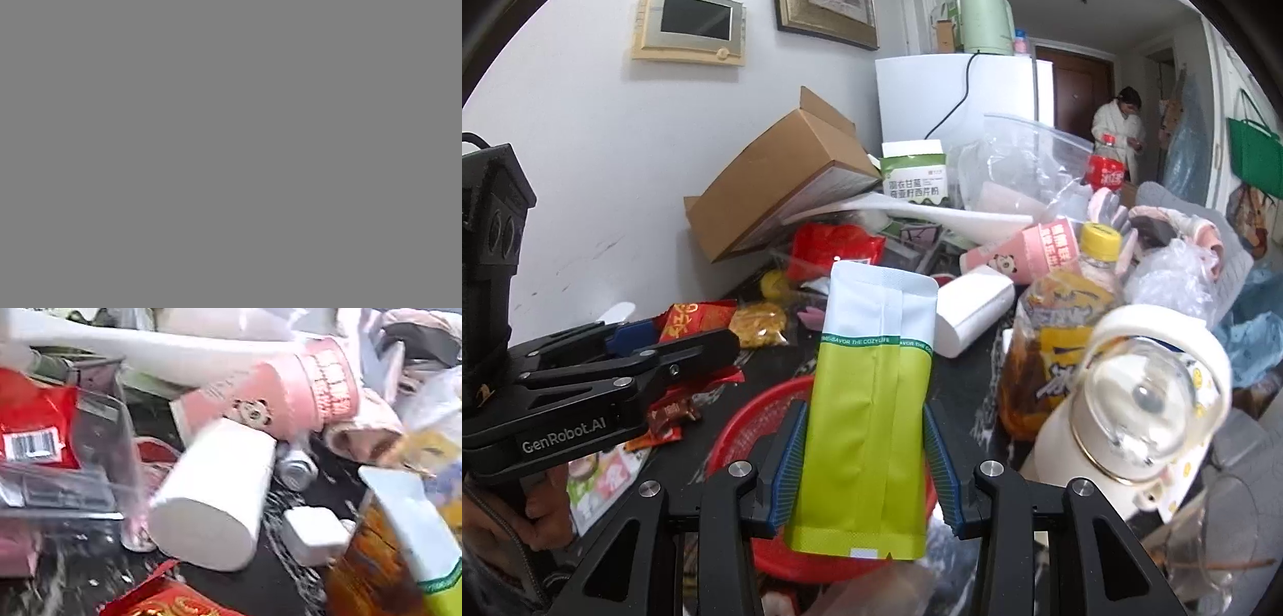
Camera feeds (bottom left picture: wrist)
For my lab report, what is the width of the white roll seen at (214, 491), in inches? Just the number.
3.0
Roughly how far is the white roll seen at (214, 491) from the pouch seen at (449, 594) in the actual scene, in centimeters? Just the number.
24.7
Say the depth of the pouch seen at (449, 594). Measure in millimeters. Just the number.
136
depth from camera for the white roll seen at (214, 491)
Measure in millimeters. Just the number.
374
